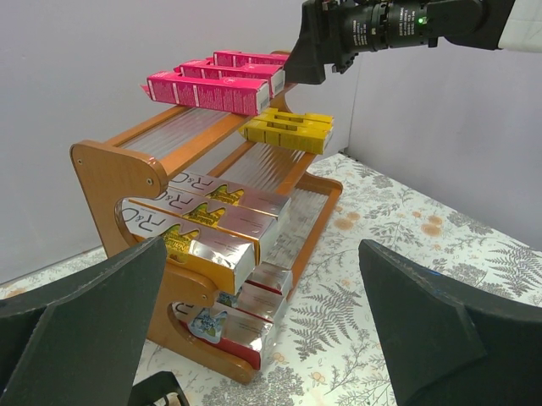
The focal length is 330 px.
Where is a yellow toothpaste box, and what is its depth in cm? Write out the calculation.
Position in the image: (215, 254)
Endpoints: (128, 229), (251, 271)
Size in pixels = √((251 − 128)² + (271 − 229)²) = 130 px
Real size ≈ 14.7 cm
Depth = focal length × real size ÷ size in pixels = 330 × 14.7 ÷ 130 = 37.3 cm
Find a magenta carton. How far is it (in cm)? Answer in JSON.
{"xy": [243, 96], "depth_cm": 39.1}
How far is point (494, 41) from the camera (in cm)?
32.4
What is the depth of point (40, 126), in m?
0.51
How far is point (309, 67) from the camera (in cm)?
44.4
